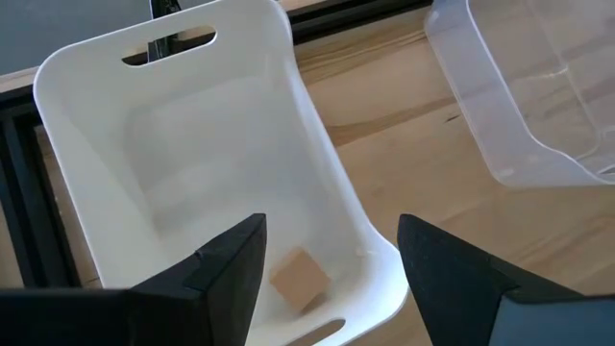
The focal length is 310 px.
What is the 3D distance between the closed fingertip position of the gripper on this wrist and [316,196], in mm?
133

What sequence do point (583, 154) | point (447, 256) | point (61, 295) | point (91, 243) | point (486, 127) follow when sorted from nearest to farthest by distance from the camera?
point (61, 295), point (447, 256), point (91, 243), point (486, 127), point (583, 154)

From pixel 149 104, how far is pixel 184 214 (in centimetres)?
8.7

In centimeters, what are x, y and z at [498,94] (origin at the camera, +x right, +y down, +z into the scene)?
(13.9, -6.0, 22.7)

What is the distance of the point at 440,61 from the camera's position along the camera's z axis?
280mm

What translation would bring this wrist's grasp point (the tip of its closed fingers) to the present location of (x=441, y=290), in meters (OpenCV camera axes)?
(0.024, 0.011, -0.029)

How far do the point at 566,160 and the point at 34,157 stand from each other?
355 millimetres

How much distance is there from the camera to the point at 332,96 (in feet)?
0.862

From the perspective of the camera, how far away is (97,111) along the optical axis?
20.0 centimetres

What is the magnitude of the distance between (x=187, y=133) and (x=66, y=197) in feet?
0.315

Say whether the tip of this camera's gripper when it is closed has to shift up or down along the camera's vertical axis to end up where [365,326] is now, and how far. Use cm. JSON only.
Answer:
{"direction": "down", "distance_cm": 5.6}

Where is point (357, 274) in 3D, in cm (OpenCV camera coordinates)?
(3.6, 7.3, 23.0)

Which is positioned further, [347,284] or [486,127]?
[486,127]

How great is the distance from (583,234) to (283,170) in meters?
0.265

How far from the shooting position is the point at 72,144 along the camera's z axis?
0.168m

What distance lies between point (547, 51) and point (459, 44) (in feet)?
0.398

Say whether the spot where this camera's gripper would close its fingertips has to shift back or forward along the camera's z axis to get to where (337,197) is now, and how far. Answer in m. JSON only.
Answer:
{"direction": "forward", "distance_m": 0.131}

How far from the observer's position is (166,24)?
0.564 ft

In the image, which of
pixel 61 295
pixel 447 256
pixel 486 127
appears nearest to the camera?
pixel 61 295

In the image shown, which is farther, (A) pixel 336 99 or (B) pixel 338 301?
(A) pixel 336 99

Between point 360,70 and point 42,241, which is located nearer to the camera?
point 42,241

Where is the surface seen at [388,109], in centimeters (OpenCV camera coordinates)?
(6.8, -5.7, 26.7)

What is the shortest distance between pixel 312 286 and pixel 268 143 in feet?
0.369

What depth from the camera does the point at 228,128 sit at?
0.797ft

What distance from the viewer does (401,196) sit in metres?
0.253

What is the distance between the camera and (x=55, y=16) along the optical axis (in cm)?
24.2

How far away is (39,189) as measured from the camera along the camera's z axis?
0.683 feet
